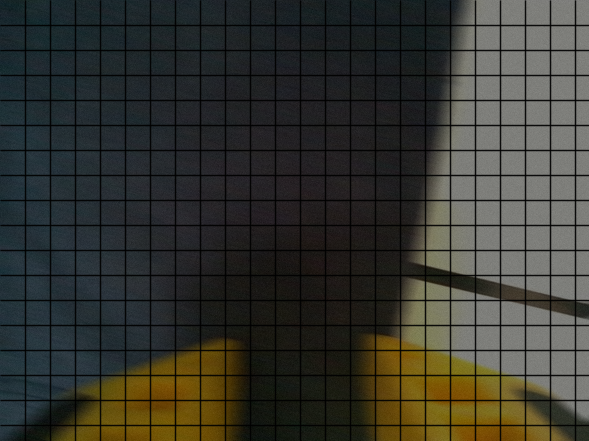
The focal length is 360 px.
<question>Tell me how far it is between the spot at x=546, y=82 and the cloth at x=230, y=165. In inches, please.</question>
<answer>Roughly 2.9 inches</answer>
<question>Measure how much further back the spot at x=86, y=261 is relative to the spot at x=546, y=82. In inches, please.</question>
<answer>Roughly 0.8 inches</answer>
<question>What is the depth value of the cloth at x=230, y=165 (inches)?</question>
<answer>Roughly 3.6 inches</answer>
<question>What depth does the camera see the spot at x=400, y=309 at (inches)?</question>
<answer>Roughly 3.6 inches</answer>
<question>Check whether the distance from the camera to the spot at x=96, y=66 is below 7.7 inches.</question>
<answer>Yes</answer>
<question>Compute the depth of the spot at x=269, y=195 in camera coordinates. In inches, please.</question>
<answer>Roughly 3.6 inches</answer>
